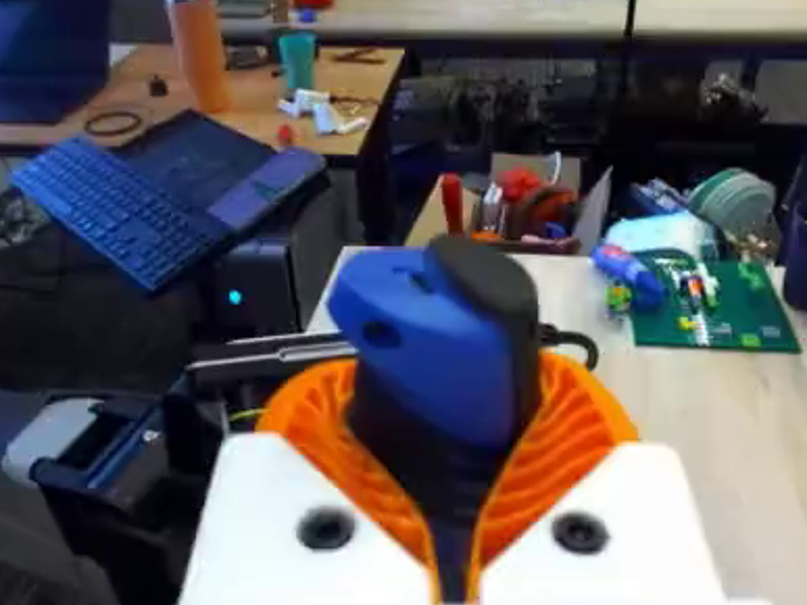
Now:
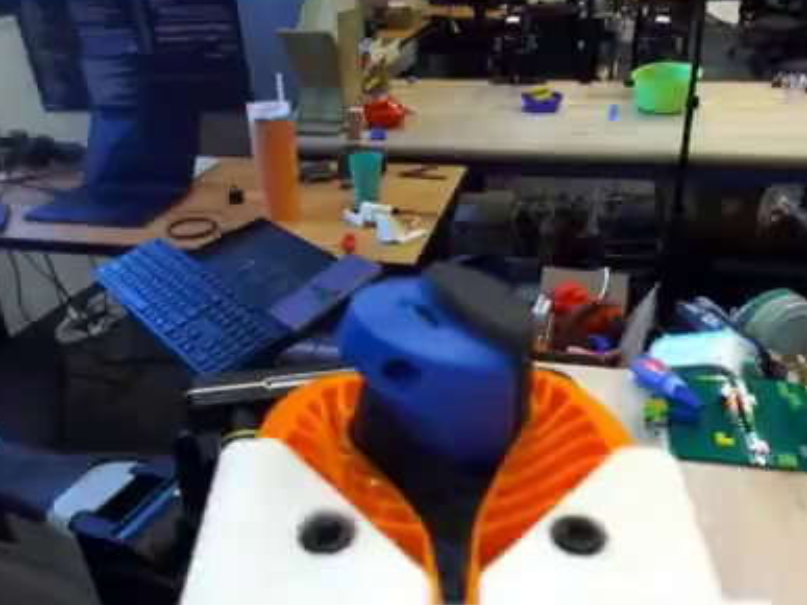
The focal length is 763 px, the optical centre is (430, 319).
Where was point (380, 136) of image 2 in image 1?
[309, 17]
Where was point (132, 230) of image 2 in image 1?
[46, 128]
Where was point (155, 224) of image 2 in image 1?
[71, 120]
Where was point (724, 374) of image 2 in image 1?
[684, 258]
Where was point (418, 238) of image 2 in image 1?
[358, 128]
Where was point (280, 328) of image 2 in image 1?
[222, 229]
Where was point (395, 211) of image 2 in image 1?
[332, 99]
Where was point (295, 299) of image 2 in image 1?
[235, 197]
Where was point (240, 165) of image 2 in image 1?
[160, 52]
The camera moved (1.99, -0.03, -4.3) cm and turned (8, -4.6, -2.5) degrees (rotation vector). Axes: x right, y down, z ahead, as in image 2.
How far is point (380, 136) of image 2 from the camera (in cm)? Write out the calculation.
Match in image 1: (309, 17)
Lens distortion: small
Corrected for the turn = (309, 17) rotated by (-8, 4.6, 2.5) degrees = (385, 133)
Parallax in x = 385 - 380 = 5 px, too small to triangulate
Estimated depth ≈ 234.4 cm
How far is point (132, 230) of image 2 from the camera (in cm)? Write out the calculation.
Match in image 1: (46, 128)
Lens distortion: small
Corrected for the turn = (46, 128) rotated by (-8, 4.6, 2.5) degrees = (134, 229)
Parallax in x = 134 - 132 = 2 px, too small to triangulate
Estimated depth ≈ 163.9 cm
